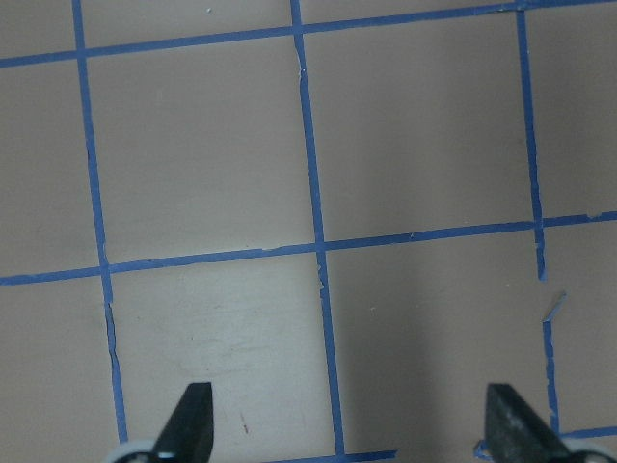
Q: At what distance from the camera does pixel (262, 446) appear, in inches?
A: 19.8
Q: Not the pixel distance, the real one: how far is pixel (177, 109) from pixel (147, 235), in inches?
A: 5.6
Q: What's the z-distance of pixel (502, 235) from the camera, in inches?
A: 19.5
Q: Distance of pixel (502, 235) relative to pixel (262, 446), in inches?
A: 14.0
